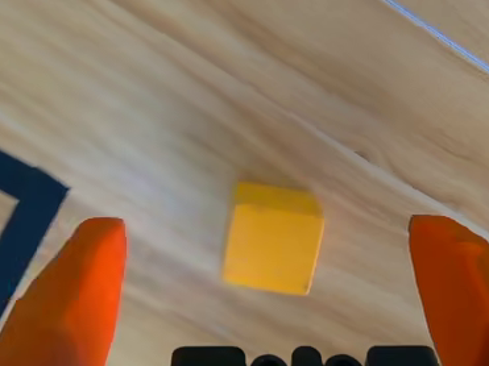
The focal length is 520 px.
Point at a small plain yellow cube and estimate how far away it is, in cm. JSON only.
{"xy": [278, 221], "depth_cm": 22.1}
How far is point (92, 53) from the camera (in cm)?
23.9
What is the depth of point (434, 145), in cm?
25.3
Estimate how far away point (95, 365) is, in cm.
11.6
